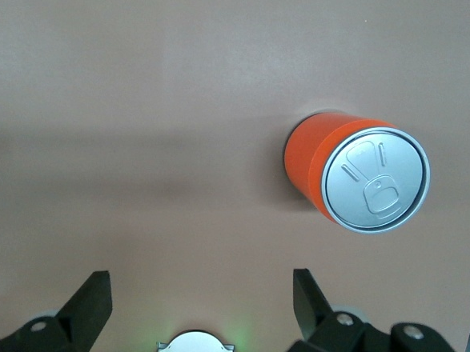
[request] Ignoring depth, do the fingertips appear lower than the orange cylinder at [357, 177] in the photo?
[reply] Yes.
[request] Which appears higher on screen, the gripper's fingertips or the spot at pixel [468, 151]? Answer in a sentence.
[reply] The spot at pixel [468, 151] is higher in the picture.
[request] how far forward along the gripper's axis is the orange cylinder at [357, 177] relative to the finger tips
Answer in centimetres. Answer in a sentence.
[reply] Depth-wise, along the approach, the orange cylinder at [357, 177] lies in front of the fingers by 28.6 centimetres.
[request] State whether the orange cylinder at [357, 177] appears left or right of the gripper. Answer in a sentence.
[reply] With the gripper as reference, the orange cylinder at [357, 177] sits to the right.
